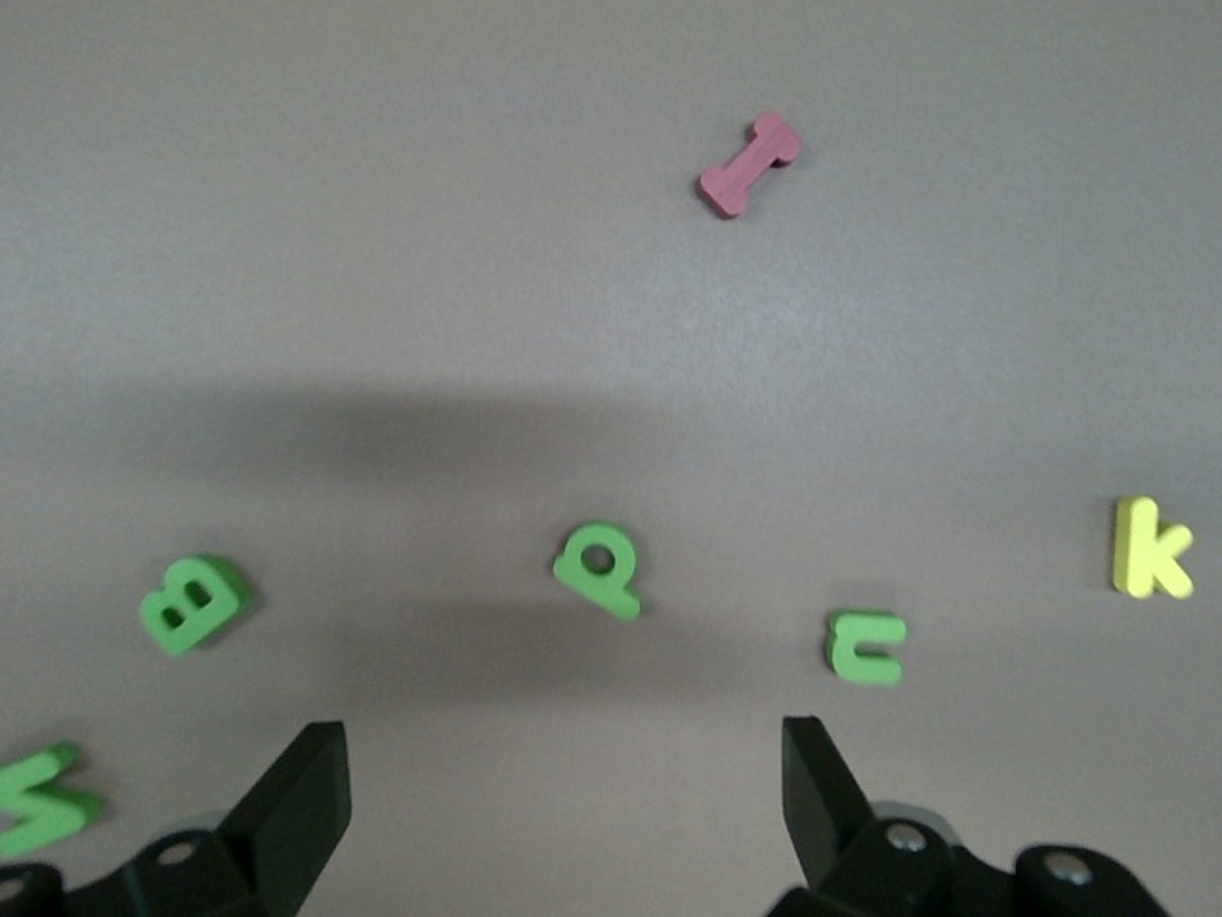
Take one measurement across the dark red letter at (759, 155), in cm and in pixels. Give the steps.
Actual size: about 3.5 cm
Edges: (710, 206), (789, 126)
Size in pixels = sqrt((789 - 710)^2 + (206 - 126)^2) = 112 px
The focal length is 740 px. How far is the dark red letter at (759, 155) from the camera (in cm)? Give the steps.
Depth = focal length * actual size / size in pixels = 740 * 3.5 / 112 = 23.1 cm
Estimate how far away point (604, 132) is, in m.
0.23
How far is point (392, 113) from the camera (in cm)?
23.3
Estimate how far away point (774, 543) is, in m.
0.25
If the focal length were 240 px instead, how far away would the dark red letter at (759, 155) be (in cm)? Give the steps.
Depth = focal length * actual size / size in pixels = 240 * 3.5 / 112 = 7.5 cm
